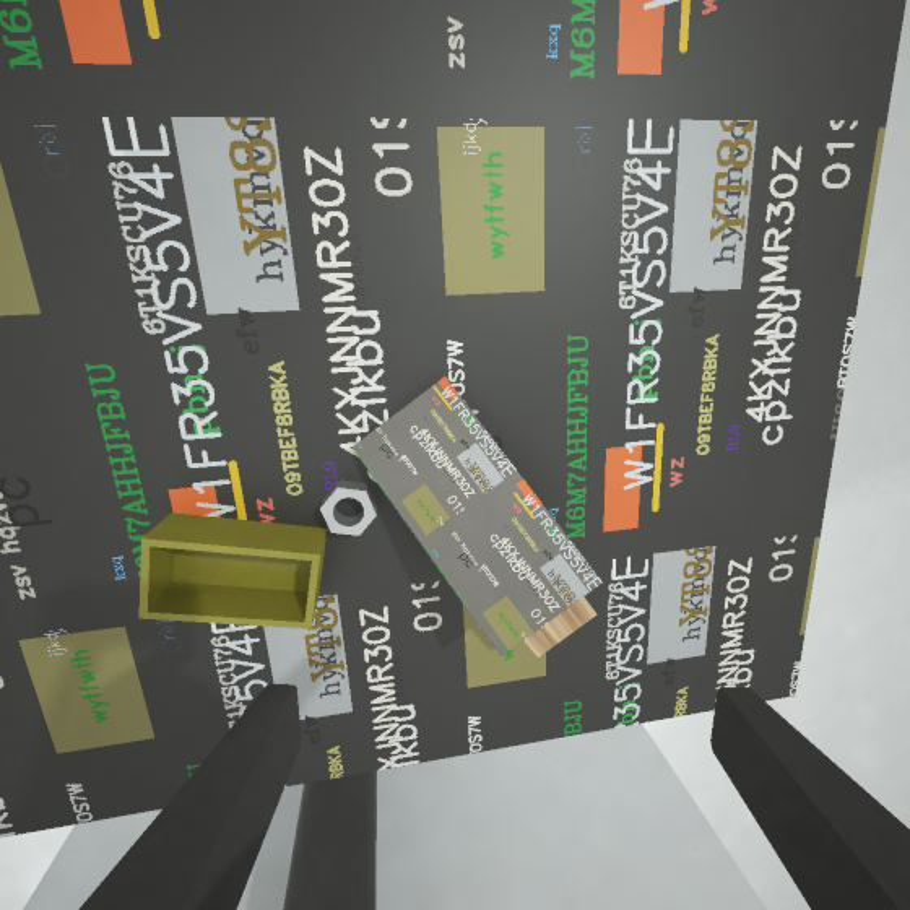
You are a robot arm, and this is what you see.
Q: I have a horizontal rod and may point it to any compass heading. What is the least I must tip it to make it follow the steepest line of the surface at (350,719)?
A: 0°
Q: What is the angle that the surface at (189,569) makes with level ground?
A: 0°
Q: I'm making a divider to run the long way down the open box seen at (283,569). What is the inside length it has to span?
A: 92 millimeters
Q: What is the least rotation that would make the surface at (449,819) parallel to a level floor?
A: 90°
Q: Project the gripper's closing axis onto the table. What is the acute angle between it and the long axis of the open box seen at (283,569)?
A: 10°
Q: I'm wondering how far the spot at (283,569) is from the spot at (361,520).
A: 69 millimeters
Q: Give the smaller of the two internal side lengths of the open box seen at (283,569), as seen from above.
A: 43 millimeters
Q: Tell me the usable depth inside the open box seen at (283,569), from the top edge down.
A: 36 millimeters
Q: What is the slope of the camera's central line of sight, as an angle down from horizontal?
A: 73°
